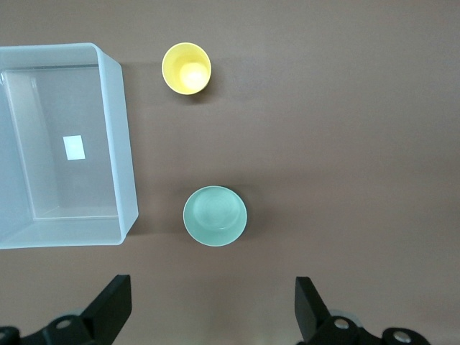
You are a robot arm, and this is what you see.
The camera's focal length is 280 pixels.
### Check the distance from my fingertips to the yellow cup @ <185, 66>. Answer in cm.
around 42.8 centimetres

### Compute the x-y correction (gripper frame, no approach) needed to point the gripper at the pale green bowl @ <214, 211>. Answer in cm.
2.7 centimetres to the left, 4.7 centimetres down

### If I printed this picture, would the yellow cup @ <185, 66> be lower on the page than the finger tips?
no

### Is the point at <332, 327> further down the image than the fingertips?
yes

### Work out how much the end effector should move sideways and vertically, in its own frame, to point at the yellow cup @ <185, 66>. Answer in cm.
7.4 centimetres to the left, 22.8 centimetres up

